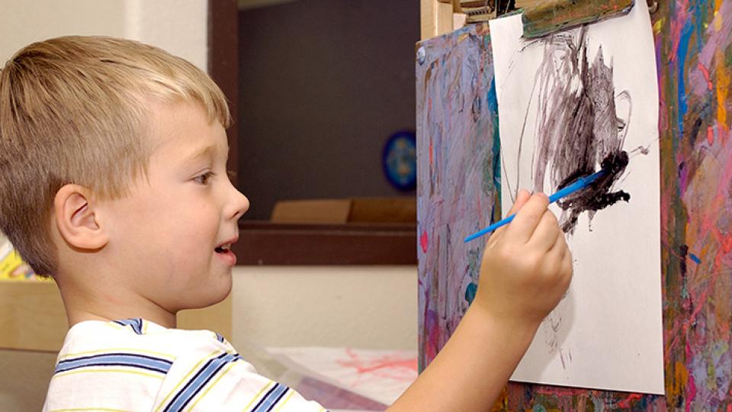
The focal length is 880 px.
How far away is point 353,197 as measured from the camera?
5562mm

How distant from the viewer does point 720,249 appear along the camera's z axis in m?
0.69

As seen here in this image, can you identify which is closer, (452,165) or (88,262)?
(88,262)

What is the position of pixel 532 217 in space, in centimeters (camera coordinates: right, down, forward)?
(14, 1, 73)

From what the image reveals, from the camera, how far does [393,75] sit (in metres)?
5.55

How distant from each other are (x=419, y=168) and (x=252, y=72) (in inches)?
186

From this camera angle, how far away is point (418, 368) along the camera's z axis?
3.43ft

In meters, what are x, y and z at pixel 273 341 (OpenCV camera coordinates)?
(-0.19, 0.28, 1.80)

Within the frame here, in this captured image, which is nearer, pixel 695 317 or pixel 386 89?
pixel 695 317

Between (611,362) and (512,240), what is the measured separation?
16 centimetres

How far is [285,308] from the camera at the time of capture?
1799mm

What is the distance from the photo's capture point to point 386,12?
5543mm

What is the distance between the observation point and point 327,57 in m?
5.58

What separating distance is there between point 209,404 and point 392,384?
2.37 ft

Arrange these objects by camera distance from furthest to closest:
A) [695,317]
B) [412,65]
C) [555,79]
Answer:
[412,65] → [555,79] → [695,317]

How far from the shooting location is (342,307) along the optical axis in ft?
6.14

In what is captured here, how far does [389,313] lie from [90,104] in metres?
1.19

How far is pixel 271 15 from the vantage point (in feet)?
18.6

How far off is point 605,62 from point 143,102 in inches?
16.9

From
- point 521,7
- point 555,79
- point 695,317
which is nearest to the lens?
point 695,317

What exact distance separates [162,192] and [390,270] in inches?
45.8

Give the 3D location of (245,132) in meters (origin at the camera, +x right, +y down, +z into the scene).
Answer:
(-0.78, -0.47, 5.70)
